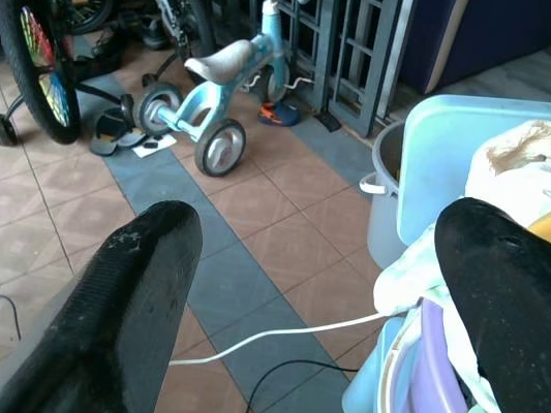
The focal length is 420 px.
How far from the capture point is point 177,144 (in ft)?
4.251

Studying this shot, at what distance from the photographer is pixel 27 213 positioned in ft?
3.631

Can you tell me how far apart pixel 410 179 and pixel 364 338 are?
556 millimetres

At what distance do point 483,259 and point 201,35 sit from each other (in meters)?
1.333

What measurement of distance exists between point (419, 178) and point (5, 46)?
1036mm

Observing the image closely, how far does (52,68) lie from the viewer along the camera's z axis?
1.178m

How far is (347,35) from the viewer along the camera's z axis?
120.9 cm

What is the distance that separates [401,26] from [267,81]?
434 millimetres

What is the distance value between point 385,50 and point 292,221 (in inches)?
20.72

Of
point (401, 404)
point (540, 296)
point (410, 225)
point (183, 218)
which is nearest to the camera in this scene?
point (540, 296)

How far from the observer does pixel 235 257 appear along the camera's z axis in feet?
3.370

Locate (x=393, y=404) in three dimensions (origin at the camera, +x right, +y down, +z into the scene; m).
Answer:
(0.098, 0.165, 0.347)

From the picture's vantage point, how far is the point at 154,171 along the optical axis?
1215 millimetres

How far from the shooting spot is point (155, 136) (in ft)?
4.291

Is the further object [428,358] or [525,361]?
[428,358]

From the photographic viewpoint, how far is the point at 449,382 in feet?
0.843

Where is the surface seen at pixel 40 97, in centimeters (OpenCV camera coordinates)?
(-58.1, -27.1, 106.1)

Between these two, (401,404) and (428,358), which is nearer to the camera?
(428,358)

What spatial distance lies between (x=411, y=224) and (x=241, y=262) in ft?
2.009

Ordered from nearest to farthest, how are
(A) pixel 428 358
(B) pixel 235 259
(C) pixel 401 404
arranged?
(A) pixel 428 358, (C) pixel 401 404, (B) pixel 235 259

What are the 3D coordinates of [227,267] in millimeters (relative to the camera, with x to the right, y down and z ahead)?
(-112, 146, 1008)

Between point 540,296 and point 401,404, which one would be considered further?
point 401,404

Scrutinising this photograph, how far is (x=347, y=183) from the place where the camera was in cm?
119.3
